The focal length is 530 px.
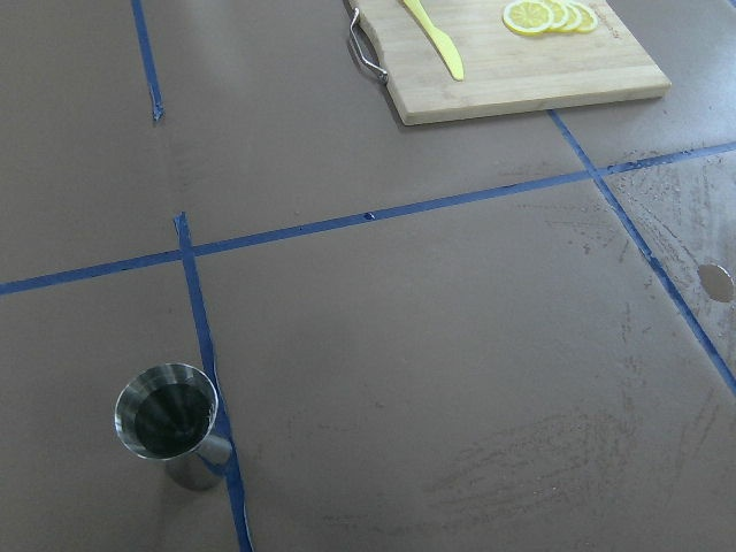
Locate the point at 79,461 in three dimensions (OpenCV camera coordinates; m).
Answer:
(-0.188, 0.119, 0.347)

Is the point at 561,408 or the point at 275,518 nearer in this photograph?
the point at 275,518

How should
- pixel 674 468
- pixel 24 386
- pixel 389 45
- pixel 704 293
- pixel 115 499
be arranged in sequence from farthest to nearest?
pixel 389 45, pixel 704 293, pixel 674 468, pixel 24 386, pixel 115 499

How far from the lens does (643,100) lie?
24.19 inches

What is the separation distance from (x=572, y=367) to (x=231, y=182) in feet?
1.080

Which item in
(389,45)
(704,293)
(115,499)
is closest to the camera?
(115,499)

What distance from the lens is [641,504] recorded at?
1.250 feet

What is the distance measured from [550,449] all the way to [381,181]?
27.1 centimetres

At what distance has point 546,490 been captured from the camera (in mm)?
377

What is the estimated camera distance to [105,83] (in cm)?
51.6

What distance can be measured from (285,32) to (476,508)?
511 mm

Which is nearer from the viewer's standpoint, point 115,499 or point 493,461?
point 115,499

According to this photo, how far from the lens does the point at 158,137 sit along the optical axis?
1.613ft

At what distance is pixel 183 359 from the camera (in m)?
0.390

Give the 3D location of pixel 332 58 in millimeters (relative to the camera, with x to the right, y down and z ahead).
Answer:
(-39, -239, 579)

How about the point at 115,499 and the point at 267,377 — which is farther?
the point at 267,377

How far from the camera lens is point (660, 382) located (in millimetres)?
432

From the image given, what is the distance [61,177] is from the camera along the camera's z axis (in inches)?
17.94

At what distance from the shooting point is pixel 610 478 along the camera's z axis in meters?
0.387

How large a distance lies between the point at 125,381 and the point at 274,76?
340 millimetres

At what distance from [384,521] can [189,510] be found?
4.98 inches

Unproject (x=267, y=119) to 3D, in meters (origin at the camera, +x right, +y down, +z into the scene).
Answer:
(-0.099, -0.156, 0.521)

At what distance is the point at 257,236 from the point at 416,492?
0.783ft
